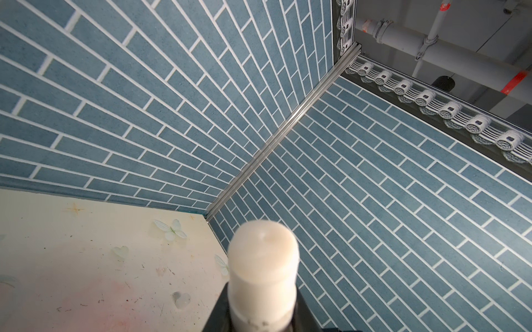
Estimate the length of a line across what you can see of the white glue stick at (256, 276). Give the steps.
Actual span ≈ 2.0 cm
Opposite edges: (229, 276), (296, 276)
Span in the image = 296 - 229 = 67 px
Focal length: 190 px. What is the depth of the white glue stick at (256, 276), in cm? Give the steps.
Depth = focal length · actual span / span in the image = 190 · 2.0 / 67 = 5.7 cm
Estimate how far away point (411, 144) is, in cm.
63.0
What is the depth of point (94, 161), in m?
0.445
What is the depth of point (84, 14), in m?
0.298
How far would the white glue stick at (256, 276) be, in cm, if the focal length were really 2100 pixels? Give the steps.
Depth = focal length · actual span / span in the image = 2100 · 2.0 / 67 = 62.7 cm
